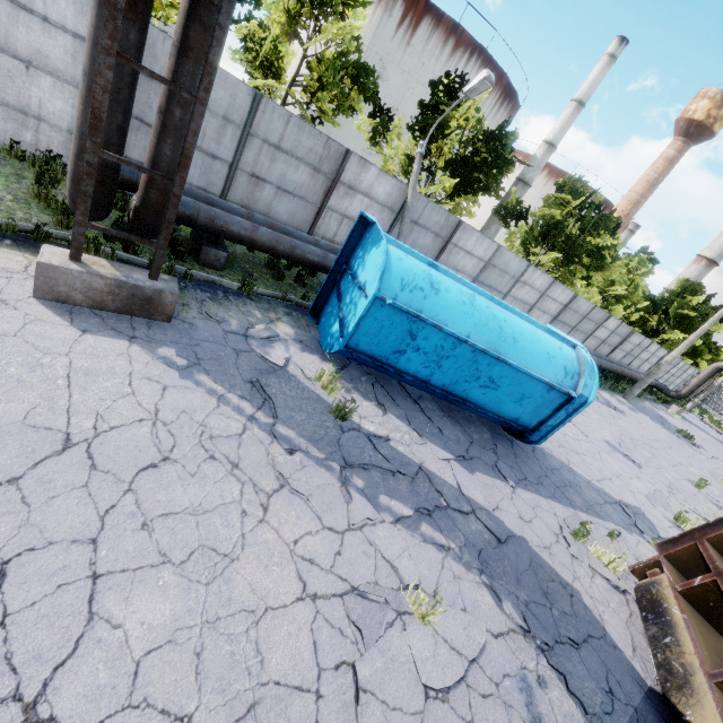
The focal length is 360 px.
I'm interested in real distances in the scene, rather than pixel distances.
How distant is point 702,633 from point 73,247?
34.4 ft

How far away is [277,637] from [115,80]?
262 inches

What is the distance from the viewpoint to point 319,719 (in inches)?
119

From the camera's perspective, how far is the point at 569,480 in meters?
9.27

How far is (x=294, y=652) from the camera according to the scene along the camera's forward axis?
3.31 meters

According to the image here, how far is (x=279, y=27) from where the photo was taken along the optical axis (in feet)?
45.1

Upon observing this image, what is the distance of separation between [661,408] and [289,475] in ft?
114

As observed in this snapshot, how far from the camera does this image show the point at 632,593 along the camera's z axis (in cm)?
664

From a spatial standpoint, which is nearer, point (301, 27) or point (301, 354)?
point (301, 354)

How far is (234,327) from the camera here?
707 centimetres

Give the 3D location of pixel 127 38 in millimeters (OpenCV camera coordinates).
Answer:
(-2850, -3921, 4395)

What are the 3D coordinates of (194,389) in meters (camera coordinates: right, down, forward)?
(-2.43, 0.40, 5.26)

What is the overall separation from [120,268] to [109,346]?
1.38 m

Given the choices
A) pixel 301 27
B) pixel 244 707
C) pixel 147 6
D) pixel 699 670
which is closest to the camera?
pixel 244 707

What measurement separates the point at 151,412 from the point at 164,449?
0.59 m

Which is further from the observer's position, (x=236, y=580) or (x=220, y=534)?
(x=220, y=534)

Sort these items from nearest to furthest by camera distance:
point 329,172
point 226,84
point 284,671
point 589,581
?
point 284,671 < point 589,581 < point 226,84 < point 329,172

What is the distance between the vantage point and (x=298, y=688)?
123 inches

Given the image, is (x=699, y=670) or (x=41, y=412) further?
(x=699, y=670)

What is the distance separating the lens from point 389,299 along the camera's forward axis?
6.58 meters

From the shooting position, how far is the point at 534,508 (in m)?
7.35

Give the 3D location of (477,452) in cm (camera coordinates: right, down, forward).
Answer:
(256, 201, 800)

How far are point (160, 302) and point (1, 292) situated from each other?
1.89 m
